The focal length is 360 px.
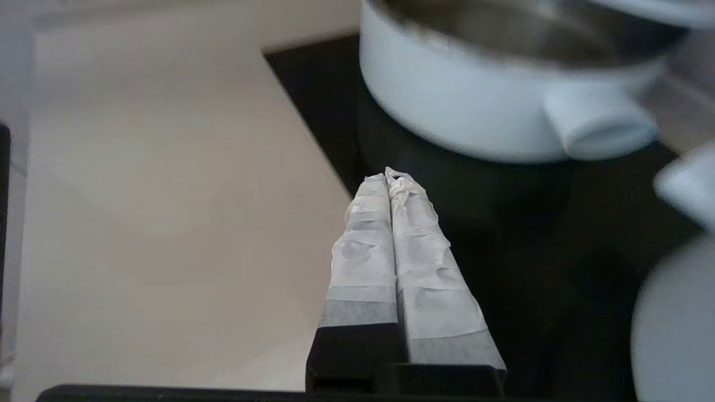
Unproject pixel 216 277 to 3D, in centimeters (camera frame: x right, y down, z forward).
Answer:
(-11.0, 5.8, 27.6)

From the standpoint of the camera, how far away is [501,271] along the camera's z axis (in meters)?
0.28

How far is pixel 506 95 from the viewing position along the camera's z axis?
0.30 meters

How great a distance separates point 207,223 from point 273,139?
113 mm

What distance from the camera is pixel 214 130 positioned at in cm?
37.8

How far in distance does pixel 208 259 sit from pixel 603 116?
320 mm

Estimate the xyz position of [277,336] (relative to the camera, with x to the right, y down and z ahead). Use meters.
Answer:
(-0.057, 0.093, 0.249)

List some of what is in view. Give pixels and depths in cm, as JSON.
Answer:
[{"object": "pot", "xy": [458, 112], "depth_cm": 32.1}]

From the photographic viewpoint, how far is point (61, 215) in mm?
309

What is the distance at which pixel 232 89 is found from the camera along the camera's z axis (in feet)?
1.39

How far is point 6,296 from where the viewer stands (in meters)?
0.26

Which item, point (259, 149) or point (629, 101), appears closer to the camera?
point (629, 101)

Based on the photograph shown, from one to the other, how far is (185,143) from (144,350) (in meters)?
0.21

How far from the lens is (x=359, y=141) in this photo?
0.37 meters

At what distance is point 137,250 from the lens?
28.9cm

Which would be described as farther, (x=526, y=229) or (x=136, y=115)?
(x=136, y=115)

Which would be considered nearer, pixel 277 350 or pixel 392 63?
pixel 277 350

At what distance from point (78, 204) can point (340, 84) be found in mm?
292
